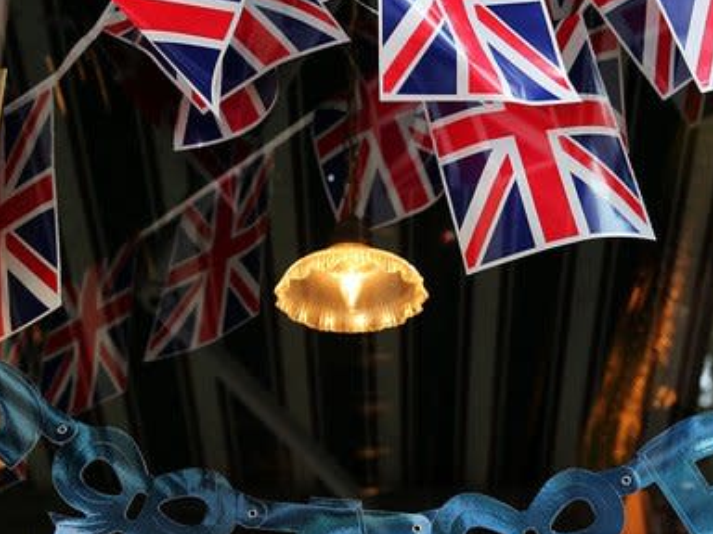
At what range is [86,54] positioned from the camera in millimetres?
3356

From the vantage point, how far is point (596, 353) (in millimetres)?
5144

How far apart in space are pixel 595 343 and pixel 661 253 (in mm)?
713

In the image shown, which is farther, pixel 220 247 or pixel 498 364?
pixel 498 364

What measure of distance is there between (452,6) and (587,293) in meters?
2.90

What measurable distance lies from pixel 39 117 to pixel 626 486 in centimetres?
180

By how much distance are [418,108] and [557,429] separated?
8.70ft

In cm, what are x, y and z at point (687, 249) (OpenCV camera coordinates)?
(121, -6, 442)

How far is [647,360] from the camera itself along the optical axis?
5.09 metres

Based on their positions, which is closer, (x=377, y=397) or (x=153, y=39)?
(x=153, y=39)

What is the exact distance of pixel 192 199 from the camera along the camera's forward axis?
162 inches

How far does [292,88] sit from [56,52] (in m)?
0.70

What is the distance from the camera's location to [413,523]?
6.17 ft

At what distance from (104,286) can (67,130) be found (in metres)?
0.72

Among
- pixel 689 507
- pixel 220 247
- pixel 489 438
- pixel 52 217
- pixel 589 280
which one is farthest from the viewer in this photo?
pixel 489 438

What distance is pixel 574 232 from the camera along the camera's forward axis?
7.63 ft

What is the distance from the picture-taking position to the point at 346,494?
584 cm

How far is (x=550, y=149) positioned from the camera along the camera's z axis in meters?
2.44

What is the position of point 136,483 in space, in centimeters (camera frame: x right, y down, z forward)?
(-33, 33, 187)

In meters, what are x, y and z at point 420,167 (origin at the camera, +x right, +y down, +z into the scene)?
(0.18, -0.27, 3.34)

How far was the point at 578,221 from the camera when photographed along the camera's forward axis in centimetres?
234

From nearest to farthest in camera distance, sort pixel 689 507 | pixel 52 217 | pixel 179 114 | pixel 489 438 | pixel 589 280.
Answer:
1. pixel 689 507
2. pixel 52 217
3. pixel 179 114
4. pixel 589 280
5. pixel 489 438
